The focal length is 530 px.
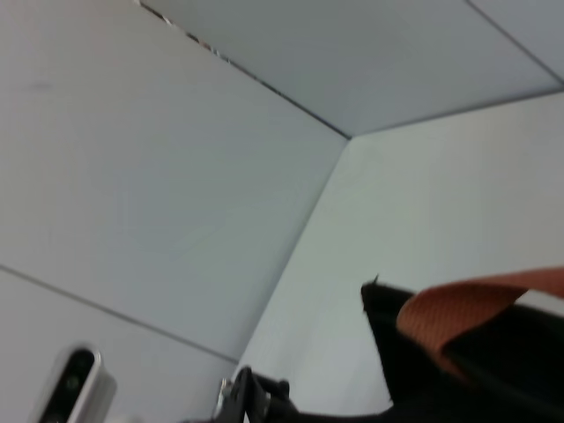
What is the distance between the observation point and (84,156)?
0.74 m

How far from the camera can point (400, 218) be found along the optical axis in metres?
0.63

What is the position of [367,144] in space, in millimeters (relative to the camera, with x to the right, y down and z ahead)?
(120, -103, 811)

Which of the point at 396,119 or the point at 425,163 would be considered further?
the point at 396,119

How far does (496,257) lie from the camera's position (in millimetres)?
470

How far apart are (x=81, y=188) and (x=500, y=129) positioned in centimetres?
54.0

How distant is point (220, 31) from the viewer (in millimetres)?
716

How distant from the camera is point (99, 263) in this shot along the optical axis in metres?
0.76

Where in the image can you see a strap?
(476,304)

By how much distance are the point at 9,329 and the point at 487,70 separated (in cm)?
66.9

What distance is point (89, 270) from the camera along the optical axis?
2.470ft

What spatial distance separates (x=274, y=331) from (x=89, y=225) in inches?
11.84

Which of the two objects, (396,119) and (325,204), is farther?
(325,204)

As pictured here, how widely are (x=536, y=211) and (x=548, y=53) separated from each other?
0.14 metres

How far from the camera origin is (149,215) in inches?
30.61

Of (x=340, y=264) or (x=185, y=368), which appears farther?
(x=185, y=368)

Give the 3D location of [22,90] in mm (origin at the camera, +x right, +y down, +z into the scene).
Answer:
(-348, -161, 707)

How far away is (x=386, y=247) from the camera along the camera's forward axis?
0.63 m
